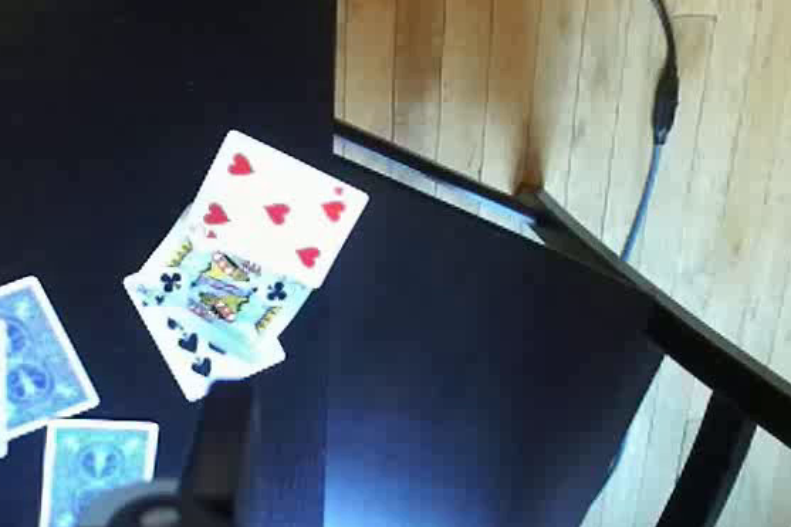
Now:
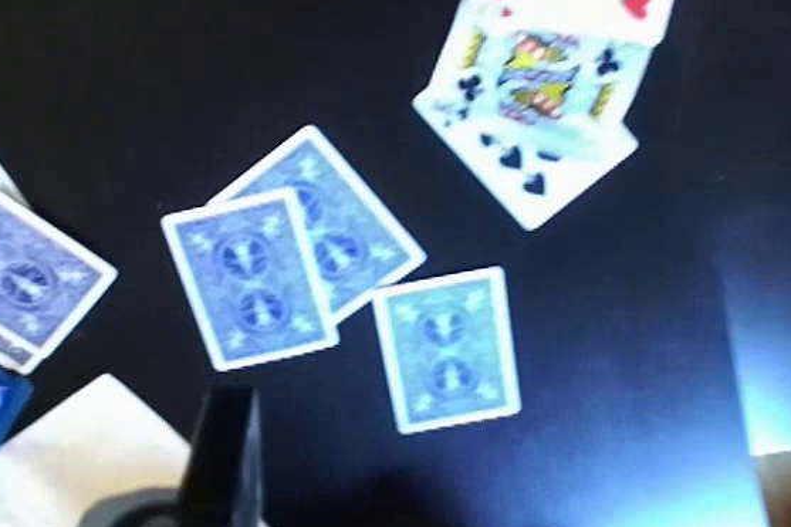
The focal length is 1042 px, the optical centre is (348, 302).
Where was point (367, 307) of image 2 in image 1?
[39, 431]
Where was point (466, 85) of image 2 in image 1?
[167, 279]
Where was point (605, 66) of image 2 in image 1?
[275, 293]
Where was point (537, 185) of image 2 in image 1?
[203, 368]
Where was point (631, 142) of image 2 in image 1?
[280, 354]
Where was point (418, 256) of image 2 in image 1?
[93, 400]
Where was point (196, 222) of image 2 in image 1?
out of view
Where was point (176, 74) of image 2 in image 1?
out of view
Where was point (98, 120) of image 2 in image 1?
out of view
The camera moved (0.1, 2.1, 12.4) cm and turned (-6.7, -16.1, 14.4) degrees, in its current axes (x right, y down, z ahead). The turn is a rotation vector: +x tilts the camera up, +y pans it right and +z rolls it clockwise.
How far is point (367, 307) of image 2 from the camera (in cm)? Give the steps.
Match in image 1: (39, 431)
Lens distortion: small
With the camera's turn undone = (39, 431) rotated by (6.7, 16.1, -14.4) degrees = (364, 340)
Shift in y = 340 - 307 = 33 px
Pixels from centre = 340 - 302 = 38 px
Depth = (focal length * move down - pixels from centre * move ahead) / shift = (1042 * 2.1 - 38 * 12.4) / 33 = (2188.2 - 471.2) / 33 = 1717 / 33 = 52.0 cm
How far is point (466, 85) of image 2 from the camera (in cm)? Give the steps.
Match in image 1: (167, 279)
Lens distortion: small
With the camera's turn undone = (167, 279) rotated by (6.7, 16.1, -14.4) degrees = (444, 167)
Shift in y = 167 - 85 = 82 px
Pixels from centre = 167 - 302 = -135 px
Depth = (focal length * move down - pixels from centre * move ahead) / shift = (1042 * 2.1 - (-135) * 12.4) / 82 = (2188.2 - (-1674)) / 82 = 3862.2 / 82 = 47.1 cm
